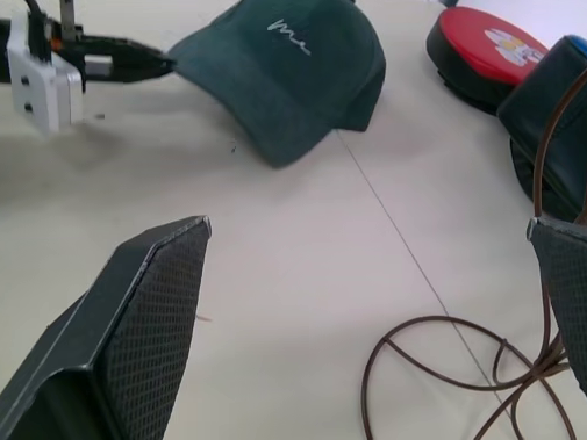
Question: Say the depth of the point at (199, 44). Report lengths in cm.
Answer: 42.7 centimetres or so.

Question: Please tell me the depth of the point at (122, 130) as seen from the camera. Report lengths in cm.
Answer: About 41.3 centimetres.

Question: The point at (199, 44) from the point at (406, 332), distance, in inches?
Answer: Straight line: 12.5 inches.

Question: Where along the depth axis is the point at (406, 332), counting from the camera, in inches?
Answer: About 14.1 inches from the camera.

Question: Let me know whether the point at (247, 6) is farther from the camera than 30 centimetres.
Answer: Yes

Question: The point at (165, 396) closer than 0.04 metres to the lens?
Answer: No

